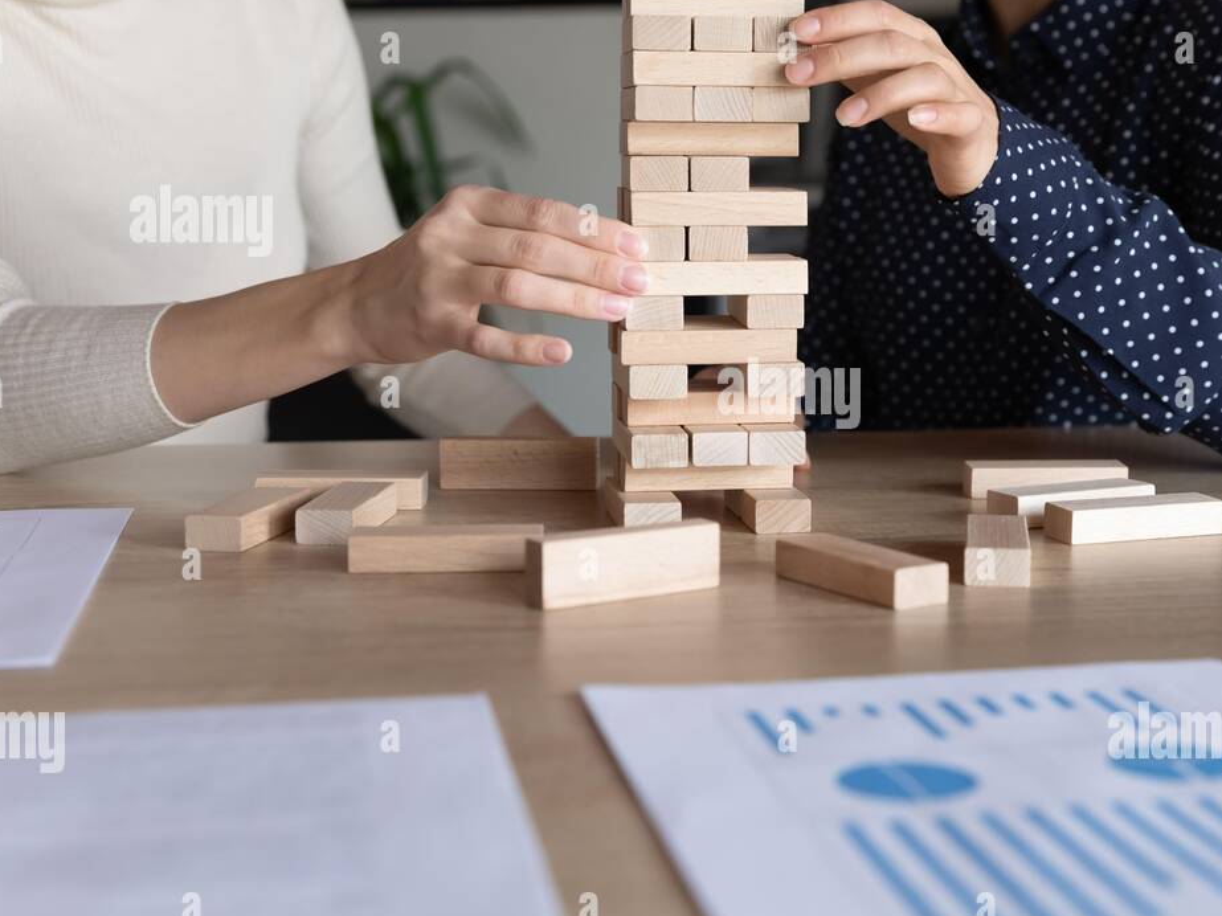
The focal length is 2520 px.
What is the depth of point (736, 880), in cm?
77.5
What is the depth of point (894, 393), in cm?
156.2
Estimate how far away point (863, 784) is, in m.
0.828
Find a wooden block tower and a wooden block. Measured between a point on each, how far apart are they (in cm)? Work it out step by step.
Wooden block tower: at (707, 221), depth ≈ 107.0 cm
Wooden block: at (440, 548), depth ≈ 103.4 cm
Gap in the image plane ≈ 17.5 cm
Depth gap = 107.0 - 103.4 = 3.6 cm
Straight-line distance = sqrt(gap in the image plane^2 + depth gap^2) = sqrt(17.5^2 + 3.6^2) = 17.9 cm
